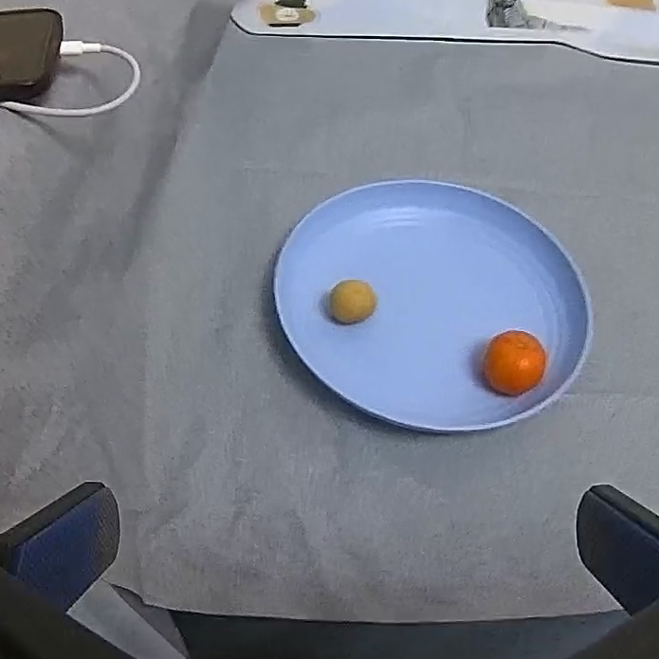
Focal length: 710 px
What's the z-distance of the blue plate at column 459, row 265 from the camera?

0.463 metres

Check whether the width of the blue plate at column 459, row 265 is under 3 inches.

No

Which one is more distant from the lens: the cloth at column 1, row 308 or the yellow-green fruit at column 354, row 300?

The yellow-green fruit

